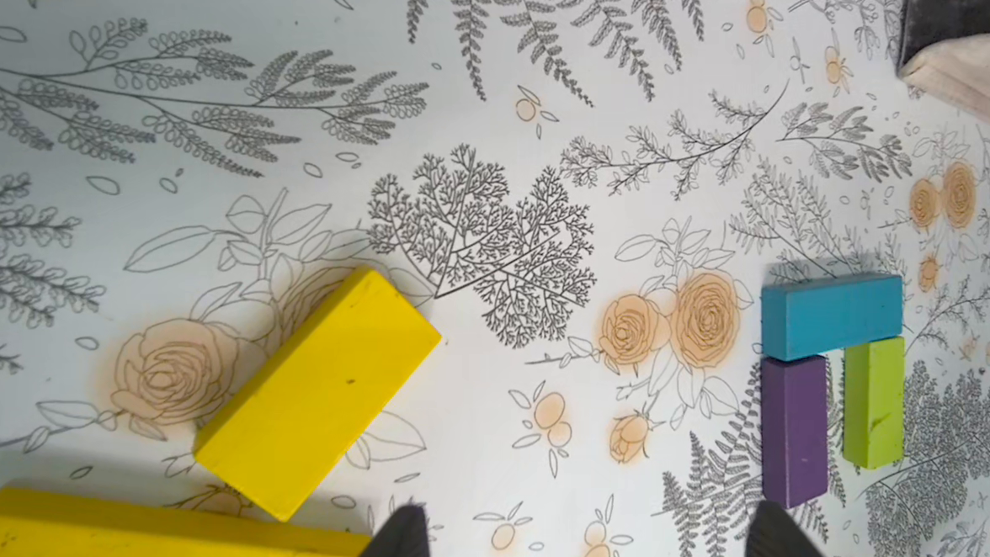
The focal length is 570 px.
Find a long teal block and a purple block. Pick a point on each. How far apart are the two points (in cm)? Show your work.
Long teal block: at (826, 315), depth ≈ 26.5 cm
Purple block: at (792, 382), depth ≈ 25.3 cm
Gap across the image ≈ 3.3 cm
Depth gap = 26.5 - 25.3 = 1.2 cm
Total distance = √(gap across the image² + depth gap²) = √(3.3² + 1.2²) = 3.5 cm
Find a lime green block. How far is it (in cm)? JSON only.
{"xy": [876, 364], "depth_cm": 28.6}
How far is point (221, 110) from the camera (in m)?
0.154
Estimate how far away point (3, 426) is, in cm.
13.3
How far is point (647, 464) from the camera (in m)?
0.230
